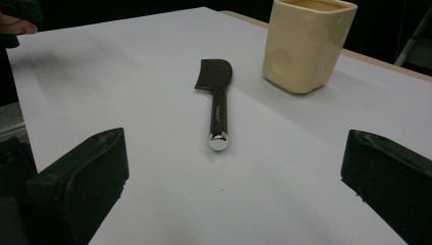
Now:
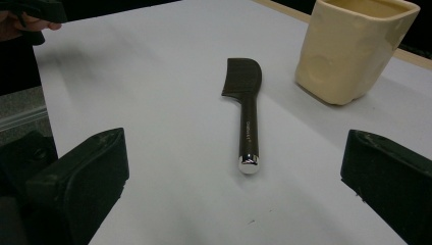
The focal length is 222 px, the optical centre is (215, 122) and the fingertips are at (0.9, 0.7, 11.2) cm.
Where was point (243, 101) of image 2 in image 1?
[214, 92]
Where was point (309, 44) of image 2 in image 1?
[270, 39]
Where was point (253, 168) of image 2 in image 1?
[222, 145]
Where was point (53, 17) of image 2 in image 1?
[29, 16]
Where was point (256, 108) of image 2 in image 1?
[226, 97]
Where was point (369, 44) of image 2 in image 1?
[319, 34]
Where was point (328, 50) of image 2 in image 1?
[287, 43]
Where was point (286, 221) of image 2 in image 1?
[254, 188]
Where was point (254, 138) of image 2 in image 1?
[223, 119]
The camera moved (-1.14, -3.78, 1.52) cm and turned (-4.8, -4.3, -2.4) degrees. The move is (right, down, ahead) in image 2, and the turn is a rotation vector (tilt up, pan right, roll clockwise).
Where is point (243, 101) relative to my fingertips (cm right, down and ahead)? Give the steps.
Match in image 1: (214, 92)
Lens distortion: small
With the camera's turn undone = (214, 92) rotated by (4.8, 4.3, 2.4) degrees = (232, 73)
Parallax in y = 73 - 101 = -28 px
Pixels from centre = 73 - 122 = -49 px
Depth = (focal length * move down - pixels from centre * move ahead) / parallax = (222 * (-3.78) - (-49) * 1.52) / (-28) = (-839.16 - (-74.48)) / (-28) = -764.68 / (-28) = 27.3 cm
Right of the camera = (x - centre x) * depth / focal length = (243 - 215) * 27.3 / 222 = 3.4 cm
Down from the camera = (y - centre y) * depth / focal length = (101 - 122) * 27.3 / 222 = -2.6 cm
From the fingertips = (right, down, depth) - fingertips = (3.4, -2.6, 27.3) - (0.9, 0.7, 11.2) = (2.5, -3.3, 16.1) cm
Between the fingers? no
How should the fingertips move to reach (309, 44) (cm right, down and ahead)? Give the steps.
Match in image 1: (270, 39)
Lens distortion: small
With the camera's turn undone = (270, 39) rotated by (4.8, 4.3, 2.4) degrees = (294, 18)
Parallax in y = 18 - 44 = -26 px
Pixels from centre = 18 - 122 = -104 px
Depth = (focal length * move down - pixels from centre * move ahead) / parallax = (222 * (-3.78) - (-104) * 1.52) / (-26) = (-839.16 - (-158.08)) / (-26) = -681.08 / (-26) = 26.2 cm
Right of the camera = (x - centre x) * depth / focal length = (309 - 215) * 26.2 / 222 = 11.1 cm
Down from the camera = (y - centre y) * depth / focal length = (44 - 122) * 26.2 / 222 = -9.2 cm
From the fingertips = (right, down, depth) - fingertips = (11.1, -9.2, 26.2) - (0.9, 0.7, 11.2) = (10.2, -9.9, 15.0) cm
Between the fingers? no
